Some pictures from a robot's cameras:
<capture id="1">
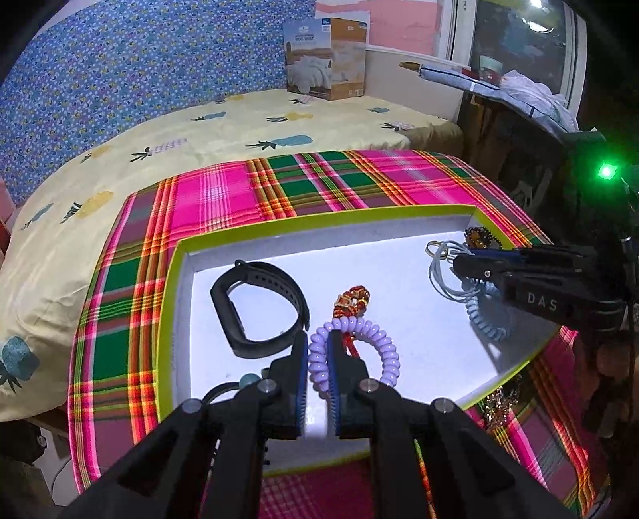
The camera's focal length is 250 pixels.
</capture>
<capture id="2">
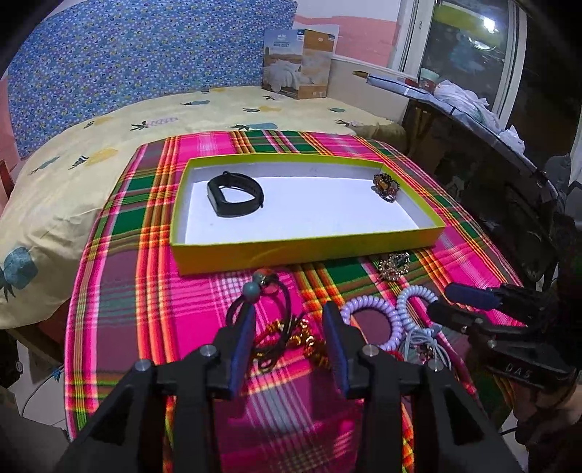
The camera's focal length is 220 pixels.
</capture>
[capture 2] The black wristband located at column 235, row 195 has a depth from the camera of twenty-four centimetres.
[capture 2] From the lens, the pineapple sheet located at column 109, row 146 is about forty-nine centimetres away.
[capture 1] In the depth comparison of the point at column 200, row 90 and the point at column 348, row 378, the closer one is the point at column 348, row 378.
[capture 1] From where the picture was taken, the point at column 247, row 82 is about one hundred four centimetres away.
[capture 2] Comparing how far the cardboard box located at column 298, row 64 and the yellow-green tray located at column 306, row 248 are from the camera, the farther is the cardboard box.
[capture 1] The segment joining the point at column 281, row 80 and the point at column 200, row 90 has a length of fifty-three centimetres.
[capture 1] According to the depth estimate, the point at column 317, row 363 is twelve centimetres from the camera.
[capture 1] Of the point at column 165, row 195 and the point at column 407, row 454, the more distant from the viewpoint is the point at column 165, row 195.
